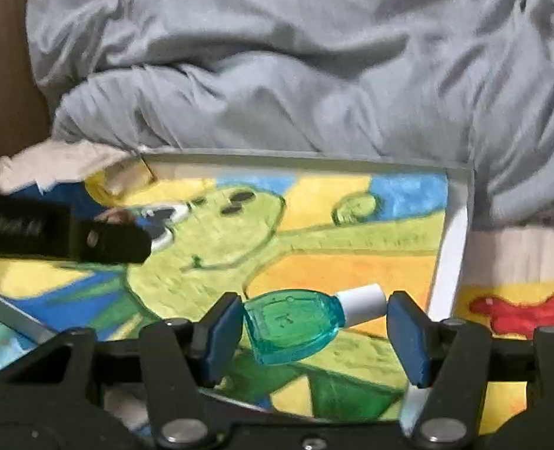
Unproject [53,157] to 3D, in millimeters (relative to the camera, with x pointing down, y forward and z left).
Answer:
(-101, 621, 354)

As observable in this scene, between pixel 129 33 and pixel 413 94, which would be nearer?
pixel 413 94

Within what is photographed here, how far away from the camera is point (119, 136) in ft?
1.86

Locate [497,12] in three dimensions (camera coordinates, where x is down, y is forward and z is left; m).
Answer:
(-0.220, 0.371, -0.225)

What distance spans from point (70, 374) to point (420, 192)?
303mm

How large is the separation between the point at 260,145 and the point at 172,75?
0.20 m

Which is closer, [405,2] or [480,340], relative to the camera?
[480,340]

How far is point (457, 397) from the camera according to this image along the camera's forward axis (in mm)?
63

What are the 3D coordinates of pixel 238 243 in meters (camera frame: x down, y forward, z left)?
(0.014, 0.325, 0.029)

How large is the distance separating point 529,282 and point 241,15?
1.373 feet

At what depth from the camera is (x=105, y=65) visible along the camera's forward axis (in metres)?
0.63

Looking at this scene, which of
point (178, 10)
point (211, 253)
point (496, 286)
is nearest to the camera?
point (496, 286)

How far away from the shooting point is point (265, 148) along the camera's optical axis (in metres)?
0.42

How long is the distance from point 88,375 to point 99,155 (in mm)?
559

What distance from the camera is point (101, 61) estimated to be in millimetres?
625

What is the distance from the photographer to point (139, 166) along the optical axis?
0.46 metres

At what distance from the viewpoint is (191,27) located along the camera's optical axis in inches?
19.45

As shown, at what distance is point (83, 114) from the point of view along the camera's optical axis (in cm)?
62.1

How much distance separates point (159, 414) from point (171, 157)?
0.42 m

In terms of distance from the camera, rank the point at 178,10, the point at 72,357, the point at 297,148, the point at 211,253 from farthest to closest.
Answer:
the point at 178,10 → the point at 297,148 → the point at 211,253 → the point at 72,357

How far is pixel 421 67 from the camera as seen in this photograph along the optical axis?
1.190 feet

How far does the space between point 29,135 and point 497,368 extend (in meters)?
1.43

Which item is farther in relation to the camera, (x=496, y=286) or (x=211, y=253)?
(x=211, y=253)
